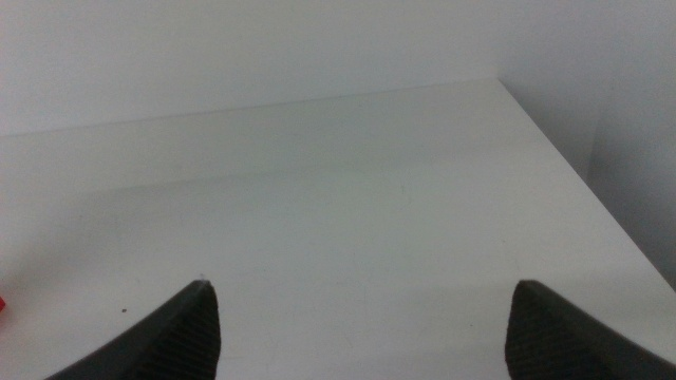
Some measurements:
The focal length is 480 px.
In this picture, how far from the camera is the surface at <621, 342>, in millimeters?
87 mm
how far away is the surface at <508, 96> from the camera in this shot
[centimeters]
57.3 cm
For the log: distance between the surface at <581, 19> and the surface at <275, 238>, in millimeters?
474 mm
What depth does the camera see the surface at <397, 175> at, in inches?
17.7 in
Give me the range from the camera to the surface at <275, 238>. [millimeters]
391 mm
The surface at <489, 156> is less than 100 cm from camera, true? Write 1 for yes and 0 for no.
1
